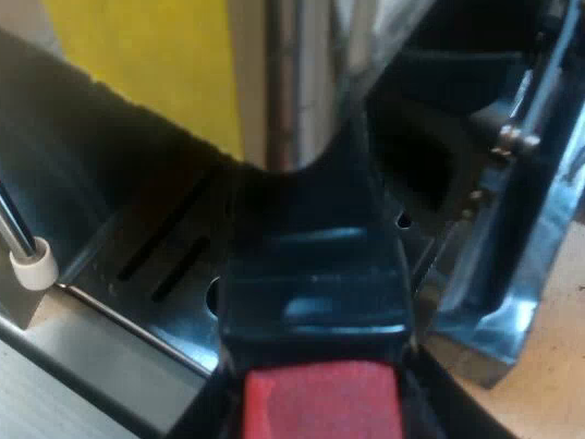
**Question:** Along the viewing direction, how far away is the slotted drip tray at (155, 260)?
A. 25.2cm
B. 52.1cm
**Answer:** A.

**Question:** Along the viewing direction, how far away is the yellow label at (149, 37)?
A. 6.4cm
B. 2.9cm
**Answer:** A.

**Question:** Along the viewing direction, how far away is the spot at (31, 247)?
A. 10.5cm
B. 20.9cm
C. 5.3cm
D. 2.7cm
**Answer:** B.

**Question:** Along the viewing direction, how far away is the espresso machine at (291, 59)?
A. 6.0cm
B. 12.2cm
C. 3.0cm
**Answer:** A.

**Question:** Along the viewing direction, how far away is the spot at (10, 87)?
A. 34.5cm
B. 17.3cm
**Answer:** B.

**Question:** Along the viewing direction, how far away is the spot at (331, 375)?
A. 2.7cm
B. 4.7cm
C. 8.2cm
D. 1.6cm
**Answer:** C.

